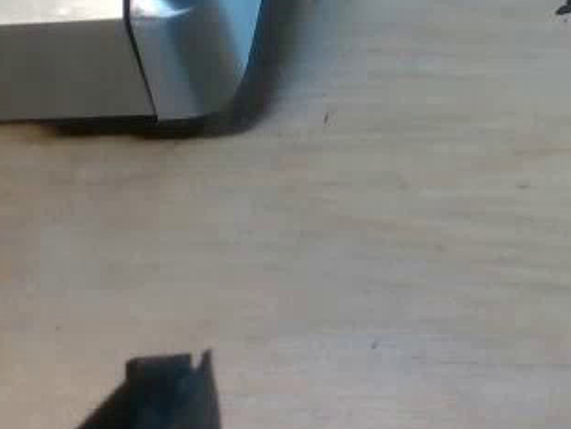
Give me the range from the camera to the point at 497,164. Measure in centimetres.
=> 33.0cm
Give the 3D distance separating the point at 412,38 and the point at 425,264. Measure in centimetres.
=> 8.5cm
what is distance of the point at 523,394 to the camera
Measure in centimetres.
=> 29.0cm
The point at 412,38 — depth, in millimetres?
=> 365mm
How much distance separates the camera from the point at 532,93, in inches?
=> 13.4in
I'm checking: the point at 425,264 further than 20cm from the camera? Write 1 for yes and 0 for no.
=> 1
